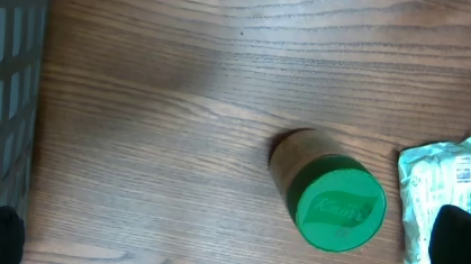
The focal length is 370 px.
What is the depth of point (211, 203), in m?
0.337
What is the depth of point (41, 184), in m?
0.321
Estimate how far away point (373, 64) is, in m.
0.316
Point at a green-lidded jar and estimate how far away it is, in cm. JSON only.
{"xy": [332, 191], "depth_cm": 24.8}
